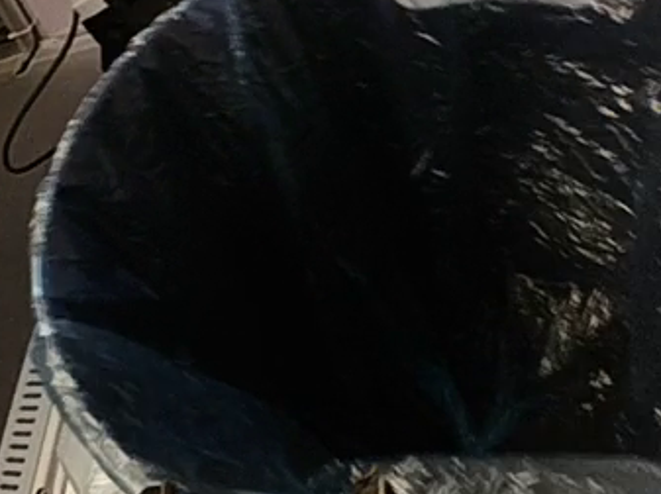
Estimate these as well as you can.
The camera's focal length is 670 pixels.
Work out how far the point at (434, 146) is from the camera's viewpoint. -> The point at (434, 146) sits about 267 mm away.
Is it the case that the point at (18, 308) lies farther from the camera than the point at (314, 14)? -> Yes.
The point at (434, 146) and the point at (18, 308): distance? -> Close to 419 mm.
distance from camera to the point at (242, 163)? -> Looks like 234 mm.
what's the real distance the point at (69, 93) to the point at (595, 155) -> That's roughly 641 mm.
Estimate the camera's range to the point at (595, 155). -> Looks like 244 mm.
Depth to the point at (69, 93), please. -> It's about 720 mm away.
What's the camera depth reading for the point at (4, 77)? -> About 788 mm.
